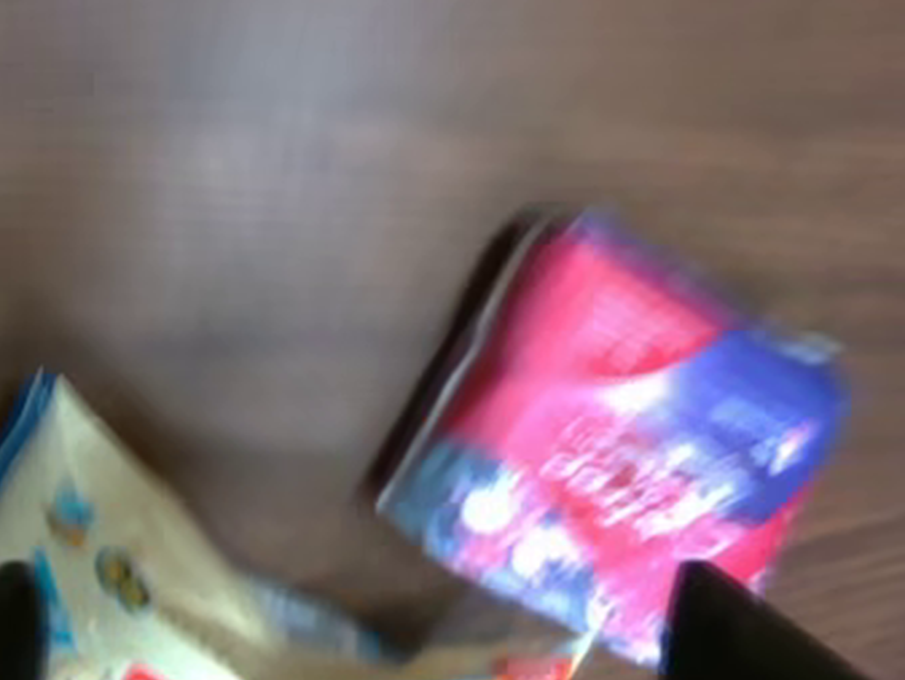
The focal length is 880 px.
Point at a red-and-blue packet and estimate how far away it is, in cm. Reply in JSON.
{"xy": [608, 450], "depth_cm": 28.3}
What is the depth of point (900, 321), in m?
0.377
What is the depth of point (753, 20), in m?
0.343
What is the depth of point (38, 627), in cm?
9.8
